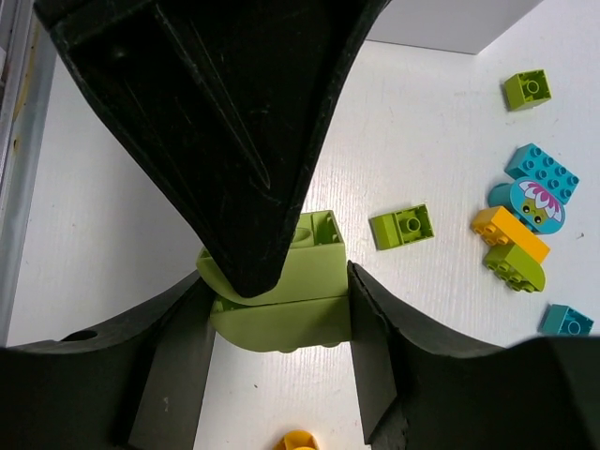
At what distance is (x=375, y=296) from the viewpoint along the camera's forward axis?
10.7 cm

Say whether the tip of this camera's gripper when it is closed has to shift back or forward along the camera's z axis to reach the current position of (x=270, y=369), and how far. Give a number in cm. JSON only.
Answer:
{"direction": "forward", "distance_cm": 17.3}

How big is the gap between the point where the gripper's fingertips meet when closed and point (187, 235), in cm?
19.7

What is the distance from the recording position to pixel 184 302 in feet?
0.33

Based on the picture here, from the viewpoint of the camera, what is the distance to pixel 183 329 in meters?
0.10

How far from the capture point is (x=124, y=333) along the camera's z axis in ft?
0.25

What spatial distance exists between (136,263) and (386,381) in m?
0.28

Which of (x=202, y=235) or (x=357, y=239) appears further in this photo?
(x=357, y=239)

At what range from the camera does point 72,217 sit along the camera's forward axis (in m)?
0.31

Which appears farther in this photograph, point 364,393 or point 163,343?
point 364,393

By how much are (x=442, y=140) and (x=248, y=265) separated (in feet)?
1.05

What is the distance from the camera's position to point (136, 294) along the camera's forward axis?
312mm

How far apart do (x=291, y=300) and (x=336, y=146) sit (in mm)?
255

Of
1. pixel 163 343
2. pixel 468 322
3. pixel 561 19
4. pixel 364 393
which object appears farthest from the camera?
pixel 561 19

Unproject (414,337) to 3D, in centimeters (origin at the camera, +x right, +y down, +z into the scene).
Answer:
(2.4, 2.2, 7.7)

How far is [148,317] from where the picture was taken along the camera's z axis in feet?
0.29

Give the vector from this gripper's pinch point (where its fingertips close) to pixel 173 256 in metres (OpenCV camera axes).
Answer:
(-0.104, 0.006, 0.170)

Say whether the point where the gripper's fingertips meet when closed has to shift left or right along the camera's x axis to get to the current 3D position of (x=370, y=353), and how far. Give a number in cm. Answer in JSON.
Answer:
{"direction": "right", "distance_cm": 2.6}

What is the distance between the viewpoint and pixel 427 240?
356mm

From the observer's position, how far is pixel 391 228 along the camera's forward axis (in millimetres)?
332

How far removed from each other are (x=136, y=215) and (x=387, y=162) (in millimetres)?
237

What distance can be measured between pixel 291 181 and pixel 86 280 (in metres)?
0.28

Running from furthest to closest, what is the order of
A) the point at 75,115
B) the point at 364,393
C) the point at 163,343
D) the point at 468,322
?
the point at 468,322
the point at 75,115
the point at 364,393
the point at 163,343

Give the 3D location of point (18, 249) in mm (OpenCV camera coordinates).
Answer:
(-237, 16, 305)

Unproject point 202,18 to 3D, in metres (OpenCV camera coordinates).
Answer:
(-0.022, -0.047, 0.081)

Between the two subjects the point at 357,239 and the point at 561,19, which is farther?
the point at 561,19

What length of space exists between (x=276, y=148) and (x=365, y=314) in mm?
55
